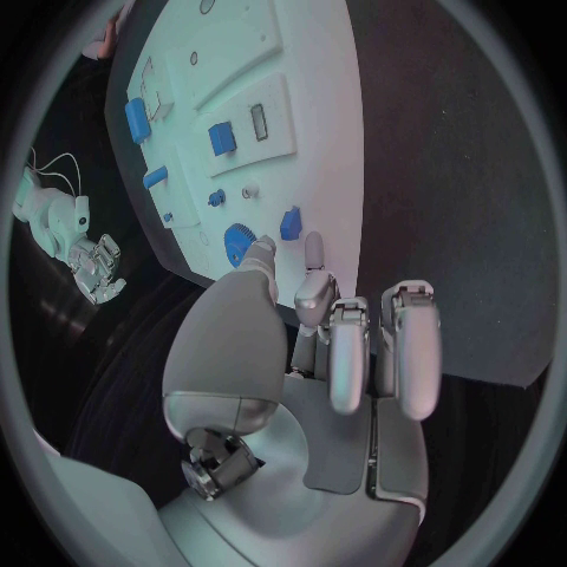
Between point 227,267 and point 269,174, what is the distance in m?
0.174

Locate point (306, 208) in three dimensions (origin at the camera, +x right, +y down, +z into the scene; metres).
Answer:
(0.020, -0.058, 0.149)

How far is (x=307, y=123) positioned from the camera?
0.103 meters

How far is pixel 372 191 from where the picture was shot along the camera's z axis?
11.3 cm

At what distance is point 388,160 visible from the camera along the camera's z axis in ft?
0.306

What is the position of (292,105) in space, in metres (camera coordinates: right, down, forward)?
(0.005, -0.112, 0.097)

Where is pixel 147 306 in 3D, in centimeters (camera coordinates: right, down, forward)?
(-82.6, 10.6, 74.5)

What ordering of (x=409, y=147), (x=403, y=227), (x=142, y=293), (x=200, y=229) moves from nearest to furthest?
(x=409, y=147) → (x=403, y=227) → (x=200, y=229) → (x=142, y=293)

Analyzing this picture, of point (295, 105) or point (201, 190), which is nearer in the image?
point (295, 105)

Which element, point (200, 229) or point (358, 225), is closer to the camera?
point (358, 225)

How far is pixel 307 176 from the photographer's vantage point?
0.130m

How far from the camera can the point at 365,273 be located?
157 millimetres

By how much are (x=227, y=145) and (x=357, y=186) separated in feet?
0.386

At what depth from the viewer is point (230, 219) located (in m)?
0.207

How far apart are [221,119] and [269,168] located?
0.066 metres

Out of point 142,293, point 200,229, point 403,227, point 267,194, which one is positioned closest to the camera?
point 403,227

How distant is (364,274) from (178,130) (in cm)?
27.6

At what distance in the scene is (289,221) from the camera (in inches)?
5.67

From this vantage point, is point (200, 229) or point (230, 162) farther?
point (200, 229)

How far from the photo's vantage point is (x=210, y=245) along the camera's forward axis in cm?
26.7

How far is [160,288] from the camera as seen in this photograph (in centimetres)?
83.2

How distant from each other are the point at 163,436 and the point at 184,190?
547 mm
